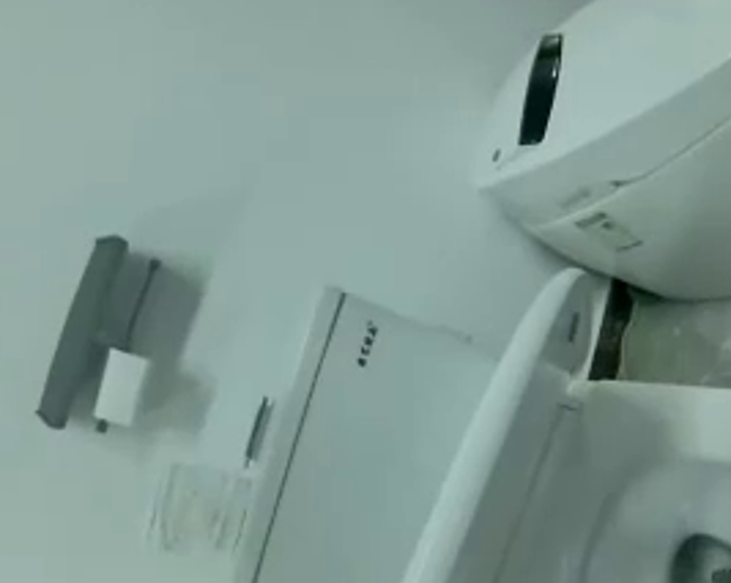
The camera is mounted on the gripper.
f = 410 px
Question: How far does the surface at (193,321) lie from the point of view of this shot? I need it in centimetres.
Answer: 66.1 cm

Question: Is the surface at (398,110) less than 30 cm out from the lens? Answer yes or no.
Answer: no

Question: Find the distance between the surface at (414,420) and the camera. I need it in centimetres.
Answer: 42.5 cm

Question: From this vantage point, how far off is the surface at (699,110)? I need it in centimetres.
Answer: 39.7 cm

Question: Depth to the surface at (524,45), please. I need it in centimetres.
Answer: 96.3 cm

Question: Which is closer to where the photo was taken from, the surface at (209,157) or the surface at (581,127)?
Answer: the surface at (581,127)

